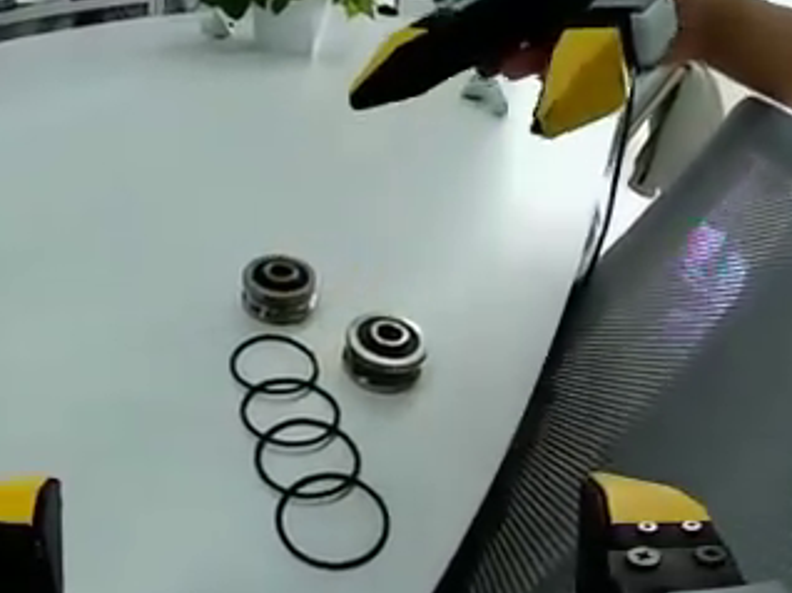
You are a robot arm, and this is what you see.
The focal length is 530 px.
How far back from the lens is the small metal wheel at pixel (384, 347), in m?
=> 0.251 m
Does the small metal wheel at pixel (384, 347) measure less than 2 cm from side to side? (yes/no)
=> No
